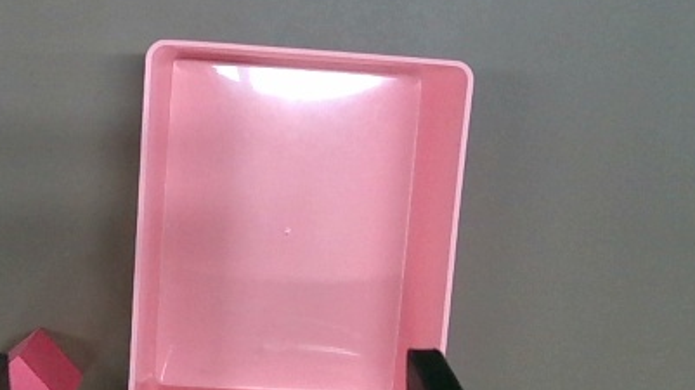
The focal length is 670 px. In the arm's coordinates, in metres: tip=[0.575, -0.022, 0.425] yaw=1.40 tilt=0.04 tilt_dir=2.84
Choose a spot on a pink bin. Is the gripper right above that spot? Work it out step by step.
Pink bin: at (302, 186)
Going straight down, the gripper lands at: (234, 152)
Gap right in the image ≈ 0.059 m
Gap up in the image ≈ -0.031 m
Image right, in the arm's axes = (cos(yaw), sin(yaw)) = (cos(1.40), sin(1.40)) = (0.170, 0.985)
Image up, in the arm's axes = (-sin(yaw), cos(yaw)) = (-0.985, 0.170)
Move = gap right × image right + gap up × image up = 0.059 × (0.170, 0.985) + (-0.031) × (-0.985, 0.170) = (0.041, 0.053) m
Target = tip + move = (0.575, -0.022) + (0.041, 0.053) = (0.616, 0.031) m
Length of the move = √(0.041² + 0.053²) = 0.067 m
Lined up (within 0.02 m)? 0.067 ≥ 0.02, so no
